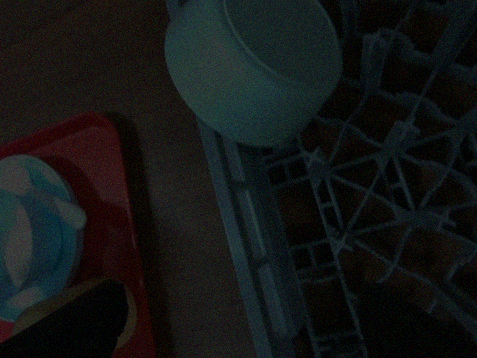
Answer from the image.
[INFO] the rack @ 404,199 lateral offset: right: 12.1 cm
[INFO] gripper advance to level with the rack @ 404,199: 14.1 cm
